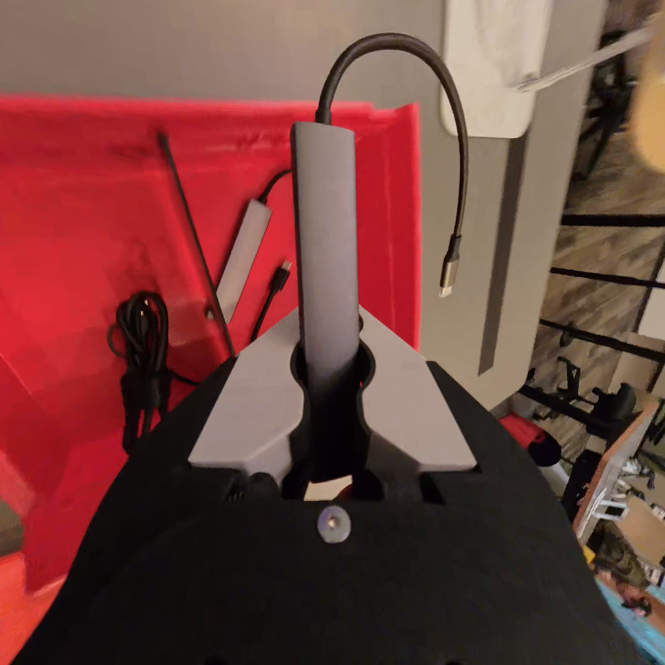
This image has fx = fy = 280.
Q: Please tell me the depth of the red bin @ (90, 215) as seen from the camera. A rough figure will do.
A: From the viewpoint of this photo, the red bin @ (90, 215) is 7 inches away.
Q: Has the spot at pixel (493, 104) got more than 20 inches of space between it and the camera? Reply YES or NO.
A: NO
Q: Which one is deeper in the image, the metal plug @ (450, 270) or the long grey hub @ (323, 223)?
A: Of the long grey hub @ (323, 223) and the metal plug @ (450, 270), the one farther from the camera is the metal plug.
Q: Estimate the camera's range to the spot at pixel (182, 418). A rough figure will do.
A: As far as I can tell, the spot at pixel (182, 418) is 3 inches from the camera.
